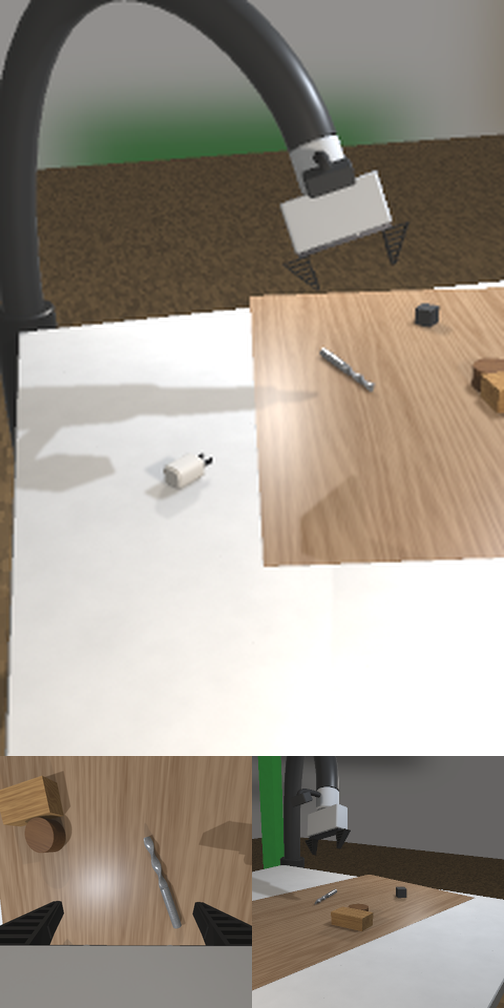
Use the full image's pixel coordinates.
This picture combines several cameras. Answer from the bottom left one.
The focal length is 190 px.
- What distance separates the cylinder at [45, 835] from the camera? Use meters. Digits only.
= 0.252
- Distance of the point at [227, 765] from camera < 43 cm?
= yes
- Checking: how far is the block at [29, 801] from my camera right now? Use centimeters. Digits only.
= 24.6
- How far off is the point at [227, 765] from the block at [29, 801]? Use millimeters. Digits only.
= 239
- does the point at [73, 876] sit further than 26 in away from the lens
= no
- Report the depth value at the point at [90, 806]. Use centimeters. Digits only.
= 25.3
